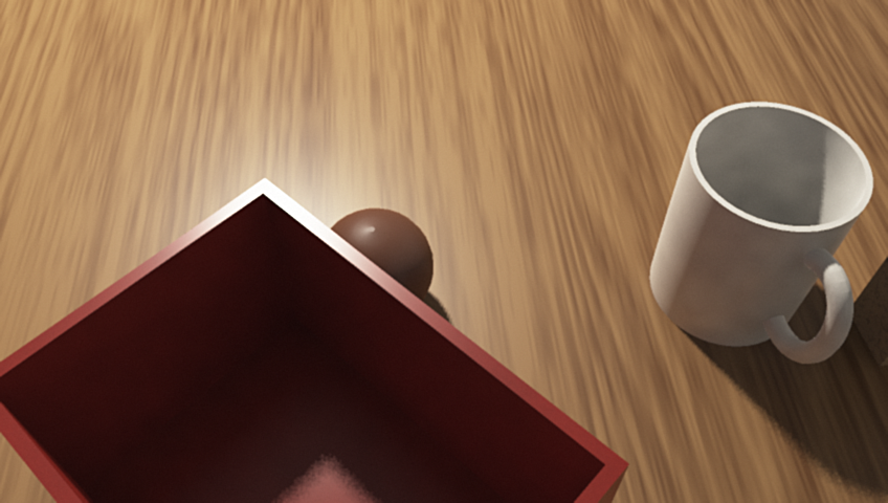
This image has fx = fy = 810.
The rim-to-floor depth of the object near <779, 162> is 8.7 centimeters.
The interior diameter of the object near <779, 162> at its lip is 7.1 centimeters.
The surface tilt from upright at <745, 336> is 2°.
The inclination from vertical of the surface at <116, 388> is 0°.
